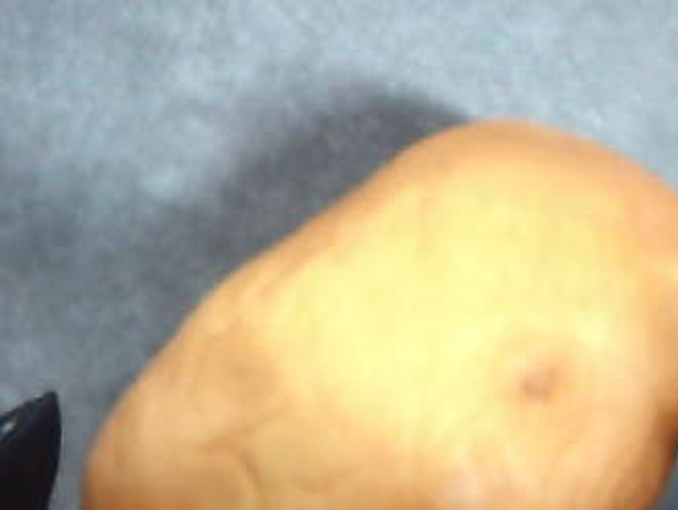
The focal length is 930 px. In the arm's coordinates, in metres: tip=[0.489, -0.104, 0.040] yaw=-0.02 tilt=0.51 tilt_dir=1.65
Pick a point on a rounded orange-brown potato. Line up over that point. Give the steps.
Rounded orange-brown potato: pixel (413, 416)
Going straight down, the gripper lands at: (376, 420)
Gap right in the picture ~ 0.006 m
Gap up in the picture ~ 0.002 m
Picture right, in the arm's axes = (cos(yaw), sin(yaw)) = (cos(-0.02), sin(-0.02)) = (1.000, -0.020)
Picture up, in the arm's axes = (-sin(yaw), cos(yaw)) = (0.020, 1.000)
Move = gap right * picture right + gap up * picture up = 0.006 * (1.000, -0.020) + 0.002 * (0.020, 1.000) = (0.006, 0.002) m
New position = tip + move = (0.489, -0.104) + (0.006, 0.002) = (0.495, -0.102) m
Length of the move = sqrt(0.006**2 + 0.002**2) = 0.006 m
Lined up before moving (within 0.02 m)? 0.006 < 0.02, so yes
